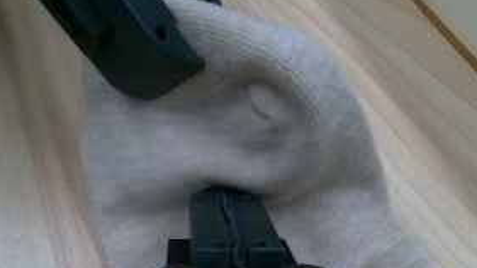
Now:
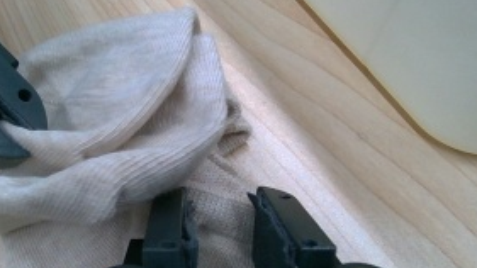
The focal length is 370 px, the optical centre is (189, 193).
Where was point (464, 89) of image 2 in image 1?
out of view
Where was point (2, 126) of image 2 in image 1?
moved
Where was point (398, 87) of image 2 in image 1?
out of view
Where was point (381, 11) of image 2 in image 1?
out of view
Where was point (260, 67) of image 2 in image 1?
out of view
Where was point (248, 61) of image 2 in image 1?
[462, 182]
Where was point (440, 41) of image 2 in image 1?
out of view
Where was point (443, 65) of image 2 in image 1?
out of view
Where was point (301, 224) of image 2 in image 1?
on the gripper
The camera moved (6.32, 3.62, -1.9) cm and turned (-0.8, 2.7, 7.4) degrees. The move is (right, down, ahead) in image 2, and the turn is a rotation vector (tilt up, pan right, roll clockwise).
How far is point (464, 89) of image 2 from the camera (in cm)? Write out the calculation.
Same point in image 1: out of view, so can't triangulate
Estimated depth ≈ 11.1 cm
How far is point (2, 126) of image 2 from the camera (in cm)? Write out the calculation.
Same point in image 1: it moved, so can't triangulate
Estimated depth ≈ 9.1 cm
